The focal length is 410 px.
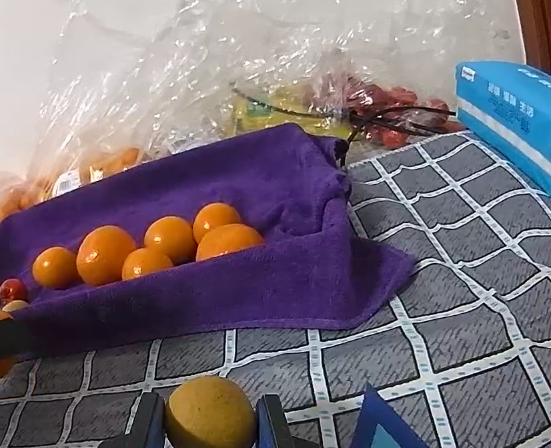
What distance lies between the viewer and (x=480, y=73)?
0.286m

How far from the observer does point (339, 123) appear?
0.386 m

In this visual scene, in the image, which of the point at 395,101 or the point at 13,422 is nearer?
the point at 13,422

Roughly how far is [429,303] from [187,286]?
120mm

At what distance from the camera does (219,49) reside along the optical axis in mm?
407

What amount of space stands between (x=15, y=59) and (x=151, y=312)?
1.568 feet

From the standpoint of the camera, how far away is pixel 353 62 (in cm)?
39.0

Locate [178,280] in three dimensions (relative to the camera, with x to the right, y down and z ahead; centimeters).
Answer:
(-4.9, 2.8, 20.1)

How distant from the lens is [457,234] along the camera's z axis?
23.3cm

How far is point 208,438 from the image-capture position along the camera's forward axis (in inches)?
3.72

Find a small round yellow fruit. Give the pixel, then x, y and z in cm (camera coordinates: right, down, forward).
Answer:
(210,420), at (-1.6, 5.1, 9.7)

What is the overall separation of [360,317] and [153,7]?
45.5cm

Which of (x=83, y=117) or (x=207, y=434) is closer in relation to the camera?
(x=207, y=434)

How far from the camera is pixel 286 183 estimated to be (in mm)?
332

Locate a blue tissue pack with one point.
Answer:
(549,134)

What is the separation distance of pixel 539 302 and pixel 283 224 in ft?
0.553

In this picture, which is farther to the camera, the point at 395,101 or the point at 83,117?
the point at 83,117

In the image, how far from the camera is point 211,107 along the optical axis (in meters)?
0.416

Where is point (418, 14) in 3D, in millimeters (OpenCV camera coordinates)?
(176, -254, 425)
